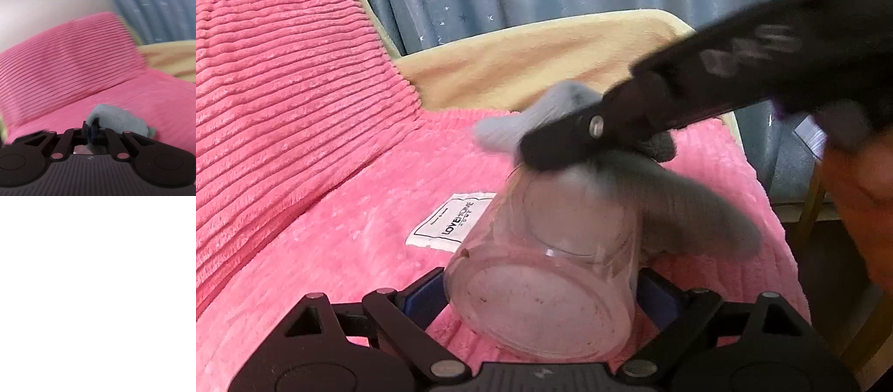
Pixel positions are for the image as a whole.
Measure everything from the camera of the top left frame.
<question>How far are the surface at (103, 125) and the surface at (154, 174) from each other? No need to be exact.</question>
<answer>The distance is about 0.08 m.</answer>
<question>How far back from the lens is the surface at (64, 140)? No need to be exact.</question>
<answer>0.07 m.</answer>
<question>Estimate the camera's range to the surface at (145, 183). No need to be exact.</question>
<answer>I'd say 0.04 m.</answer>
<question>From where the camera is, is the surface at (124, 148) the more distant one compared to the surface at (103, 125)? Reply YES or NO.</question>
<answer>NO</answer>
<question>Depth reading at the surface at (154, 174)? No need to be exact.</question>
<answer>It's 0.04 m away.</answer>
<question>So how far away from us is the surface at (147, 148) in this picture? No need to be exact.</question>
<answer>About 0.06 m from the camera.</answer>
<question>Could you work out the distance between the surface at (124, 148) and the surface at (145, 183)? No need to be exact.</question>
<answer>Straight line: 0.03 m.</answer>
